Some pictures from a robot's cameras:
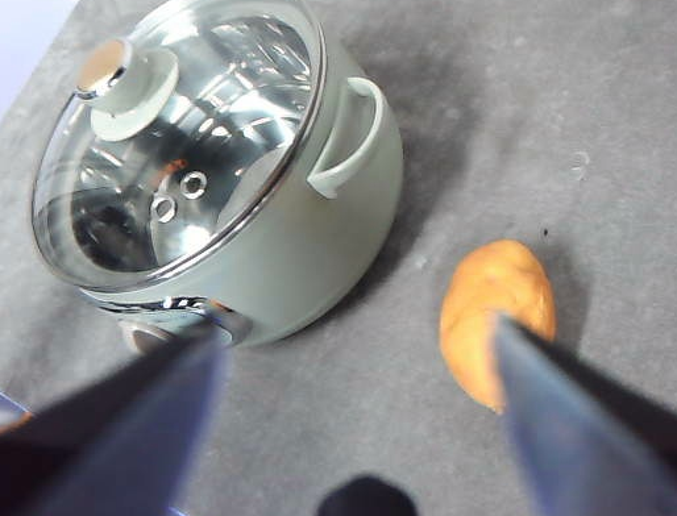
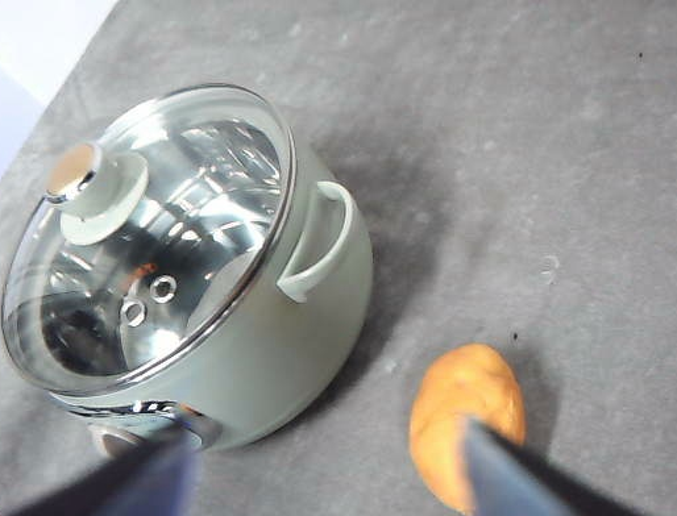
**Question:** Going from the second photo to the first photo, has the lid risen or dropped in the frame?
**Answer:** Risen.

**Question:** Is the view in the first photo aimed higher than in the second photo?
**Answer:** No.

